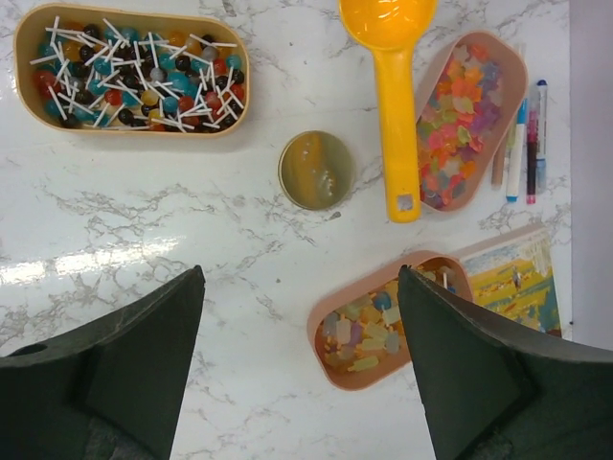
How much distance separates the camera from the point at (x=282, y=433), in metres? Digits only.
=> 0.442
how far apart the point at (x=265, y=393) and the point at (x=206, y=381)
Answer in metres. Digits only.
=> 0.069
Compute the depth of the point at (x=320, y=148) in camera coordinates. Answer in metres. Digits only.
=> 0.398
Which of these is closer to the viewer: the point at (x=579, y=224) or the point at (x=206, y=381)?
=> point at (x=206, y=381)
